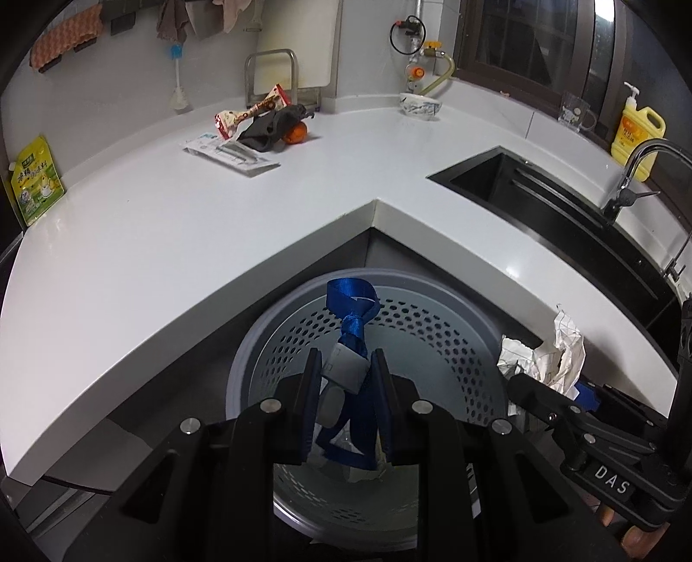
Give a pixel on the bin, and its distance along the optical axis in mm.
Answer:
[432,346], 320 mm

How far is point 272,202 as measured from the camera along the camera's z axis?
0.24 metres

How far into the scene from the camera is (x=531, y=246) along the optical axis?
23.3 cm

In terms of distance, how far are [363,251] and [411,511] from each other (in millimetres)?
300

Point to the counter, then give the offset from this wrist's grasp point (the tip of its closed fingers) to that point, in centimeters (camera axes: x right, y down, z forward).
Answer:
(173, 242), offset (-15.1, -7.6, 6.3)

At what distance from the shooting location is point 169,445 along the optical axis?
5.4cm

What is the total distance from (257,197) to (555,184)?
62.3 cm

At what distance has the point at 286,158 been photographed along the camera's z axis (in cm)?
31.5

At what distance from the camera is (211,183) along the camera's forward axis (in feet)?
0.87

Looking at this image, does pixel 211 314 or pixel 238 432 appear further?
pixel 211 314

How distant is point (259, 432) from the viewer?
0.212 feet

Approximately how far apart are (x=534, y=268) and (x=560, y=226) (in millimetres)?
444

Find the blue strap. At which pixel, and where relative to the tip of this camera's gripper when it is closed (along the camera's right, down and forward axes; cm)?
(352, 319), offset (0.3, -1.9, 0.5)

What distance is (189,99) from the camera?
44.3cm

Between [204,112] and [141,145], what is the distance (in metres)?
0.18

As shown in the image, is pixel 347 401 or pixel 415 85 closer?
pixel 347 401

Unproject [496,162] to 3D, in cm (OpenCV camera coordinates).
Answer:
(33.8, -28.6, 47.8)

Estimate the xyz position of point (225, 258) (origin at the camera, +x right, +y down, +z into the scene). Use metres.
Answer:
(-0.092, -0.024, 0.186)

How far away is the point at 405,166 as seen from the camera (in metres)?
0.32
